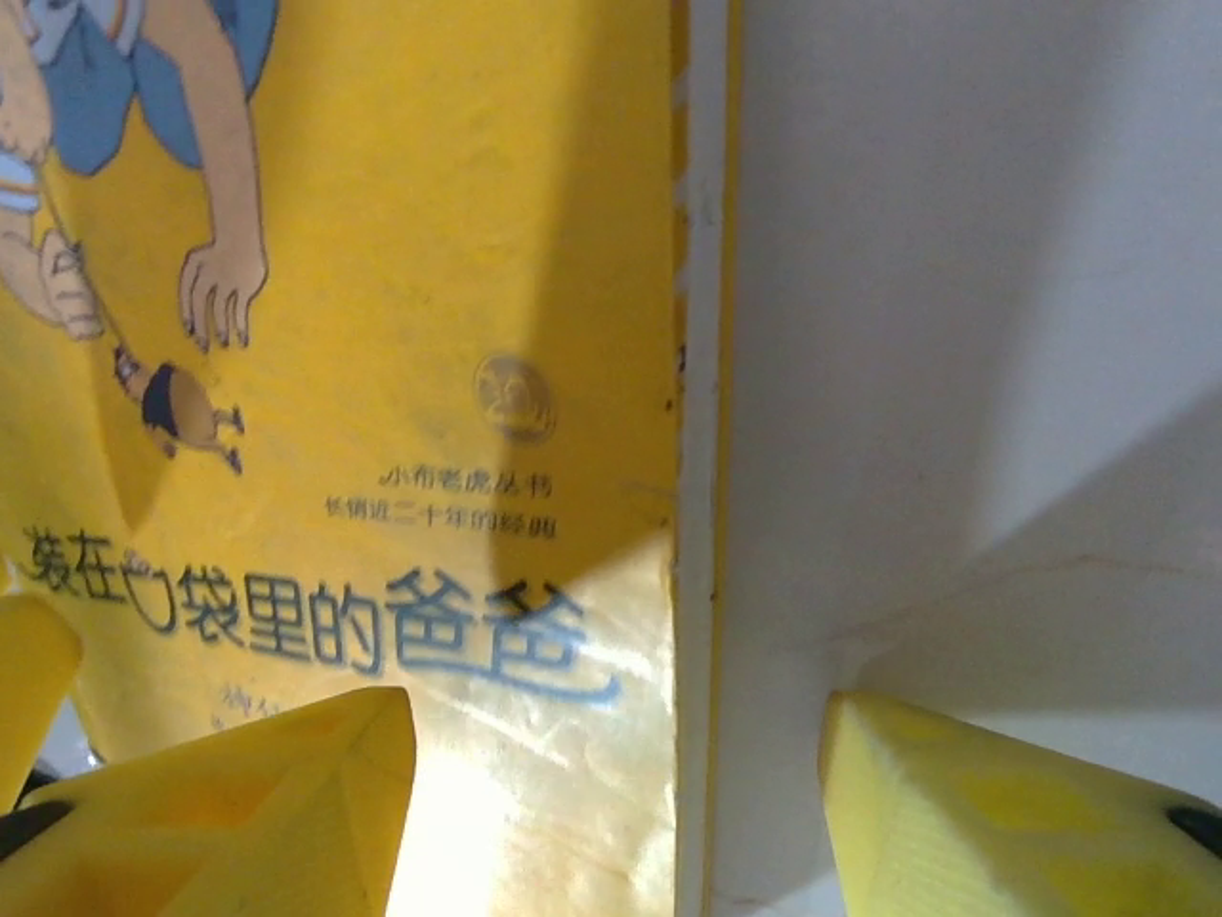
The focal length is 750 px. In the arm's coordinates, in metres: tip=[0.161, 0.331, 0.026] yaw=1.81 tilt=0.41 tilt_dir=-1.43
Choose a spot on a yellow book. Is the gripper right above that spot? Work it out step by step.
Yellow book: pixel (421, 287)
Going straight down, the gripper lands at: (627, 710)
Error right in the image ≈ -0.026 m
Error up in the image ≈ 0.052 m
Image right, in the arm's axes = (cos(yaw), sin(yaw)) = (cos(1.81), sin(1.81)) = (-0.237, 0.972)
Image up, in the arm's axes = (-sin(yaw), cos(yaw)) = (-0.972, -0.237)
Move = error right · image right + error up · image up = -0.026 · (-0.237, 0.972) + 0.052 · (-0.972, -0.237) = (-0.044, -0.038) m
Target = tip + move = (0.161, 0.331) + (-0.044, -0.038) = (0.117, 0.293) m
Distance to move = √((-0.044)² + (-0.038)²) = 0.058 m
Lined up (within 0.02 m)? 0.058 ≥ 0.02, so no
